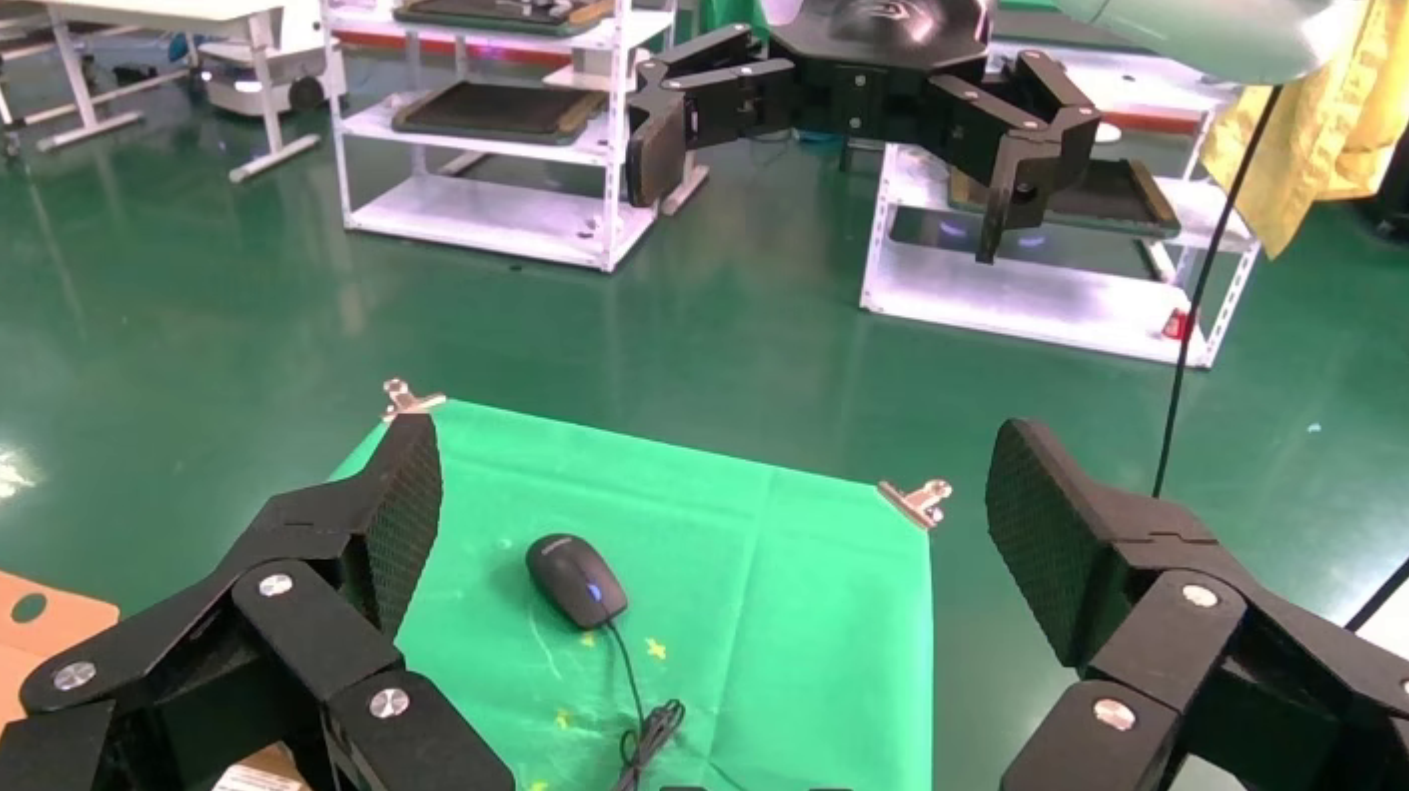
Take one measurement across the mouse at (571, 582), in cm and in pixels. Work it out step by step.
Physical size ≈ 5.6 cm
Edges: (552, 602), (599, 555)
Apparent size = √((599 − 552)² + (602 − 555)²) = 66 px
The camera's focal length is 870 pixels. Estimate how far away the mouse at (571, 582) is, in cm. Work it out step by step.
Distance from the camera = focal length × physical size / apparent size = 870 × 5.6 / 66 = 73.8 cm
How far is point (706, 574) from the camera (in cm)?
79.8
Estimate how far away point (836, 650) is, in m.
0.73
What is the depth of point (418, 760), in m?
0.08
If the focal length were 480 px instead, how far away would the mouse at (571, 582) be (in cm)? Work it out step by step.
Distance from the camera = focal length × physical size / apparent size = 480 × 5.6 / 66 = 40.7 cm
